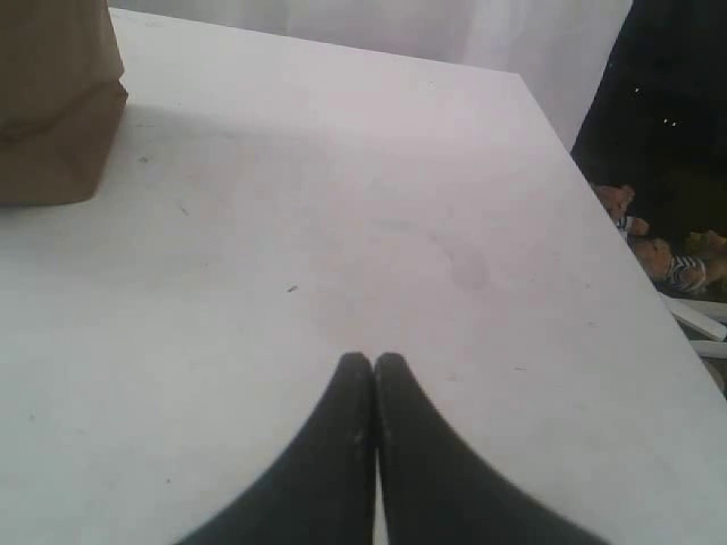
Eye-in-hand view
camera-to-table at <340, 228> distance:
39.9 cm.
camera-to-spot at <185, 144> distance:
44.2 cm.
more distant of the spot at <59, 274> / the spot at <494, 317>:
The spot at <494, 317>.
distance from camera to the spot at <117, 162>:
40.5 cm.
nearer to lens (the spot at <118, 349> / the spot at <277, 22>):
The spot at <118, 349>.
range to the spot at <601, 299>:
39.4 cm.
